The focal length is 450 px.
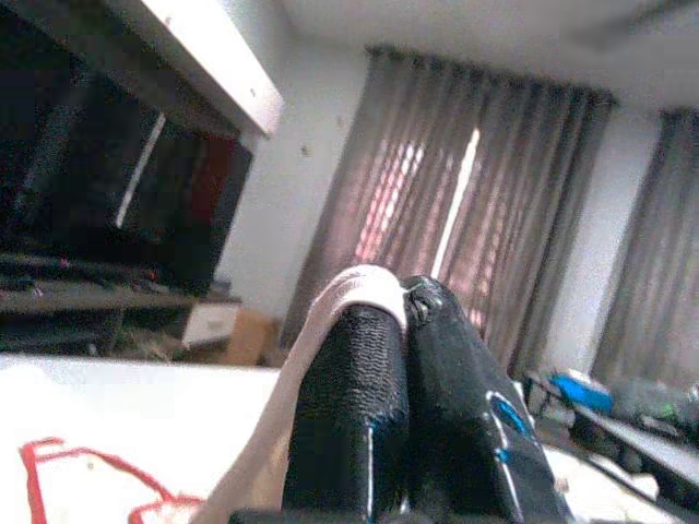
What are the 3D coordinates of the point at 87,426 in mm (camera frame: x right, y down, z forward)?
(-276, 170, 454)

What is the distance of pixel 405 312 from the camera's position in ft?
0.27

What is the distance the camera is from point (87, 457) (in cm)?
40.0

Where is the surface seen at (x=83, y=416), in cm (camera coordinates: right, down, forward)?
(-29.3, 16.7, 47.4)

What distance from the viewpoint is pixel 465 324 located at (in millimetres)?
79

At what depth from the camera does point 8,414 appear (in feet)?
1.36

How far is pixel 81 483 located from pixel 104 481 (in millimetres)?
17

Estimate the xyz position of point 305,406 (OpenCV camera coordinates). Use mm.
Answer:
(-7, 20, 61)

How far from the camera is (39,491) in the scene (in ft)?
1.11

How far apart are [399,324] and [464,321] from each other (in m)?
0.01

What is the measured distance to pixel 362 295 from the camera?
0.07m

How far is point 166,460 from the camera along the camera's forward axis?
416 millimetres

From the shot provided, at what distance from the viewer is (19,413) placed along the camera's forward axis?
0.43 metres

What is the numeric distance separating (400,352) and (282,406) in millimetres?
31

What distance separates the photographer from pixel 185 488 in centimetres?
37.5
